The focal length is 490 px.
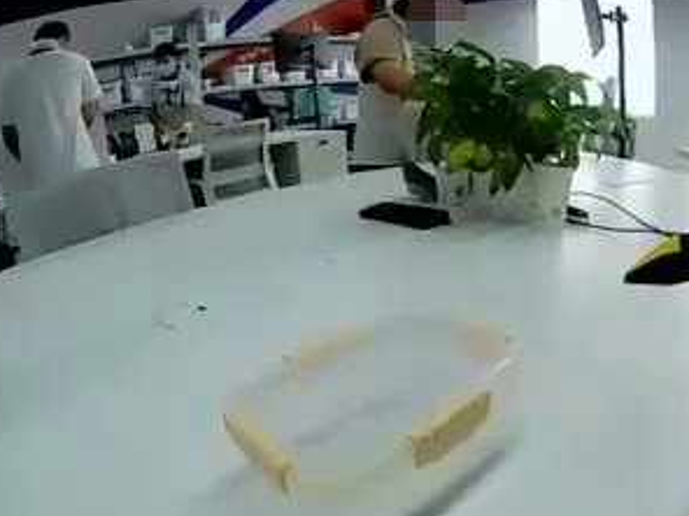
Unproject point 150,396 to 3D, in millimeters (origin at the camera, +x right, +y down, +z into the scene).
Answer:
(-175, 118, 403)

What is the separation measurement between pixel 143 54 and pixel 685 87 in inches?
246.04

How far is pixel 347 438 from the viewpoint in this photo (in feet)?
1.09

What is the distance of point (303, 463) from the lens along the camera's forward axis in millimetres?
310

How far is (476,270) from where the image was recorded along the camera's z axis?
0.63 meters

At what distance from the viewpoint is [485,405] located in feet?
0.85

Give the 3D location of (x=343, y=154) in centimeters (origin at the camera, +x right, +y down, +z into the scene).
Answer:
(-1.4, -79.9, 373.9)

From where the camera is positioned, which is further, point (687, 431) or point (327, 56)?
point (327, 56)

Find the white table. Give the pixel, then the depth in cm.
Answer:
(96, 438), 34.6 cm

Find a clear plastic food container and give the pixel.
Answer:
[371,403]

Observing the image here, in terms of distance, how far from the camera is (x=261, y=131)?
10.852 ft

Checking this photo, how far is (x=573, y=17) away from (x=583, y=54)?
56.5cm

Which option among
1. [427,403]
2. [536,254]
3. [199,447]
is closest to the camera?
[199,447]

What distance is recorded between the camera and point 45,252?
0.97 m

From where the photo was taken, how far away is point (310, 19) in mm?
6371

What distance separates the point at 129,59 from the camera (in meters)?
5.32

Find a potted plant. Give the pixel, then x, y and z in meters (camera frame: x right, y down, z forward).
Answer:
(503, 124), at (0.262, -0.231, 0.778)

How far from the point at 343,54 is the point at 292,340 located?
6.12 meters

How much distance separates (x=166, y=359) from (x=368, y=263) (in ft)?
1.03

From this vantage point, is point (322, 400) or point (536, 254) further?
point (536, 254)

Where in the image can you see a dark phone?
(403,215)
